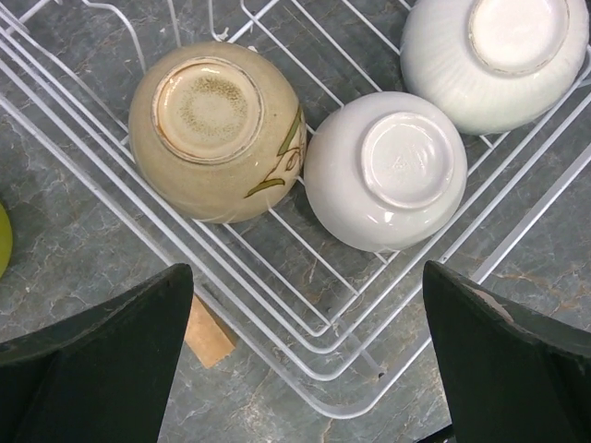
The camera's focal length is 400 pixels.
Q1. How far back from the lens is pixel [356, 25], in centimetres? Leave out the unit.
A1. 31.7

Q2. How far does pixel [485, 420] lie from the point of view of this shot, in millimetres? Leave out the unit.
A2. 95

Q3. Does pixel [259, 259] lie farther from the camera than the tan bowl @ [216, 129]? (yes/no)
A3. yes

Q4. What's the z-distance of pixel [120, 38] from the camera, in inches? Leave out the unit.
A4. 12.1

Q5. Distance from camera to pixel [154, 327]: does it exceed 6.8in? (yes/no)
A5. no

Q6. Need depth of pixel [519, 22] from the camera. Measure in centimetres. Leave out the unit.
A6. 21.8

